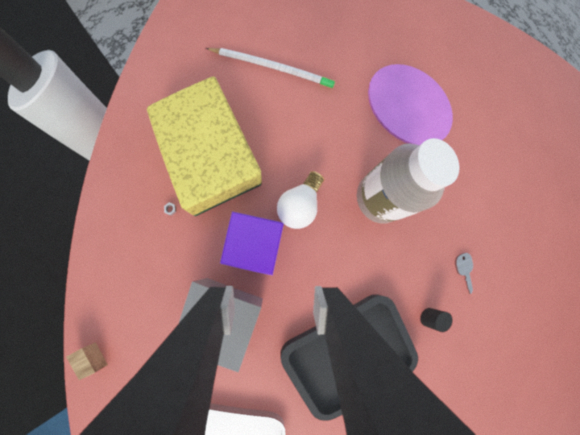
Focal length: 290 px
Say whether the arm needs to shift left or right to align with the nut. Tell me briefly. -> left
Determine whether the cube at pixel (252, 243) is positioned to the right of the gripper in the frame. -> No
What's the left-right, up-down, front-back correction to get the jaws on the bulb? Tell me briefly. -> Head 0.020 m right, 0.010 m up and 0.118 m forward.
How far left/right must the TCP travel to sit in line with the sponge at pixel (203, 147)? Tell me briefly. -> From here, 0.054 m left.
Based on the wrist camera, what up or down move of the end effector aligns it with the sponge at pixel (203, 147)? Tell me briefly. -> 0.051 m up in the tool frame.
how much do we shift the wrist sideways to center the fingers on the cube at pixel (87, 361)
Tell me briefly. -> It comes to 0.167 m left.
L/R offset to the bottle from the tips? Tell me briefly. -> Something like 0.084 m right.
